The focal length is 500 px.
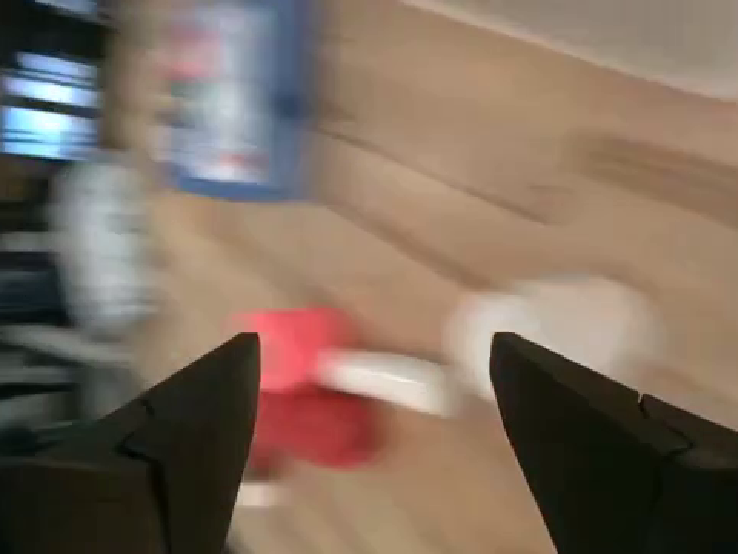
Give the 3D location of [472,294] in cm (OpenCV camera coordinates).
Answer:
(4.7, 0.8, 23.3)

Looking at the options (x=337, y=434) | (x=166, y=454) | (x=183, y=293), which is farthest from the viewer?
(x=183, y=293)

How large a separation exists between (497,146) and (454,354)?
0.10 m

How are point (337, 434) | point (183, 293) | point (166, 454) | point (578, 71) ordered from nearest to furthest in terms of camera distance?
1. point (166, 454)
2. point (578, 71)
3. point (337, 434)
4. point (183, 293)

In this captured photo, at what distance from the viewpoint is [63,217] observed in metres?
0.56

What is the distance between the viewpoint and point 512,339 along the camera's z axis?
103 millimetres

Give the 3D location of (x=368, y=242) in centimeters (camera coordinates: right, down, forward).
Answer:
(-0.1, -1.9, 27.3)

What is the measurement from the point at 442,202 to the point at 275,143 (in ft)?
0.44

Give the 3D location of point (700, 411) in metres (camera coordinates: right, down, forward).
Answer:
(0.113, 0.046, 0.176)

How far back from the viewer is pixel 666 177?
177 millimetres

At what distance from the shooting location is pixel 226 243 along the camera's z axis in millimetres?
371

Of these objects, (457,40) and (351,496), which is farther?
(351,496)

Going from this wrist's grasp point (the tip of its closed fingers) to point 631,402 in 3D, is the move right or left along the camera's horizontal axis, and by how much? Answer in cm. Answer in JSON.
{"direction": "right", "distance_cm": 3.4}

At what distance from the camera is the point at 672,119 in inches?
6.88

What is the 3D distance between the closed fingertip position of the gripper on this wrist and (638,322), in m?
0.12

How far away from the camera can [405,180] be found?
0.833ft

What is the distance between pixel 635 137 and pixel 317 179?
6.72 inches

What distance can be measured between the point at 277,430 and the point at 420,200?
15.8 centimetres

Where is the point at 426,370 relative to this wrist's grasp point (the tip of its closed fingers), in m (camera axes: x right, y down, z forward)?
(0.024, 0.028, 0.143)

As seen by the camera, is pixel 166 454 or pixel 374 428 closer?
pixel 166 454

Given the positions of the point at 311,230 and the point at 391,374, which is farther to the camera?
the point at 311,230

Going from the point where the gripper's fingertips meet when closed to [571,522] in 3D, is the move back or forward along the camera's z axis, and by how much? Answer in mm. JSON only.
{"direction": "back", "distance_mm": 29}

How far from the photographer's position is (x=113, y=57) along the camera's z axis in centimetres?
49.5

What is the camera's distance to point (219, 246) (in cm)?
37.9

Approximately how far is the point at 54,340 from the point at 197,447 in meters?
0.70

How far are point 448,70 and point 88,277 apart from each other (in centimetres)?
45.9

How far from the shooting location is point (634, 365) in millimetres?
189
